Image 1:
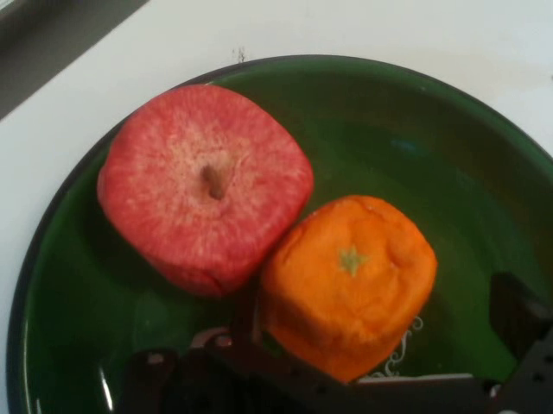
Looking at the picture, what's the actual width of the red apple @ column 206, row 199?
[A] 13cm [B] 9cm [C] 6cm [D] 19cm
C
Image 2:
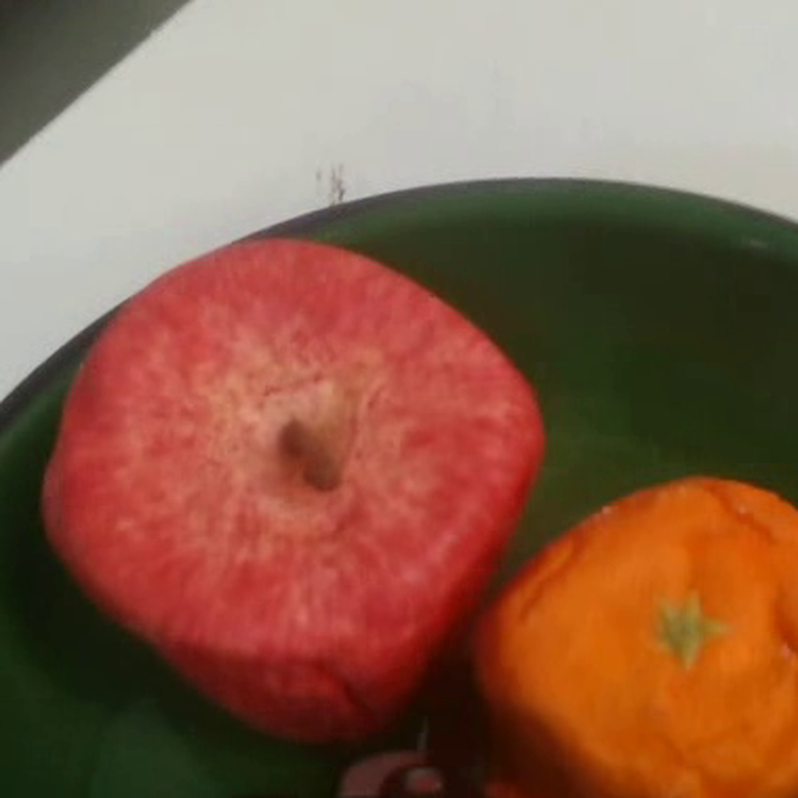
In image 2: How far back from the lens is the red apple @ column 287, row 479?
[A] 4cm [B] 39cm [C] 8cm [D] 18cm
D
